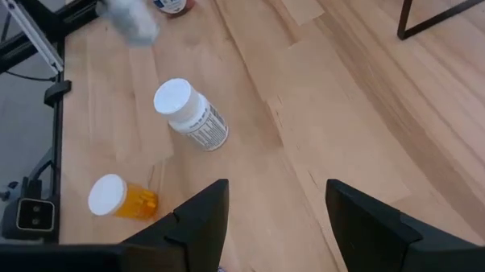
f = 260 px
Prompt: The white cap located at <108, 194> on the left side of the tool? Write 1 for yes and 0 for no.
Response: 1

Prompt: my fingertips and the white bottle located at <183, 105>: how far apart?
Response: approx 18.0 centimeters

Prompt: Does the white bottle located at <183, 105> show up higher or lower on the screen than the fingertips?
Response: The white bottle located at <183, 105> is higher in the picture.

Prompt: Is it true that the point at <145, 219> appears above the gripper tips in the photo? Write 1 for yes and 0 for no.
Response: 0.

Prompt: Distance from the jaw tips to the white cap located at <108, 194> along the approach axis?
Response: 14.6 centimeters or so.

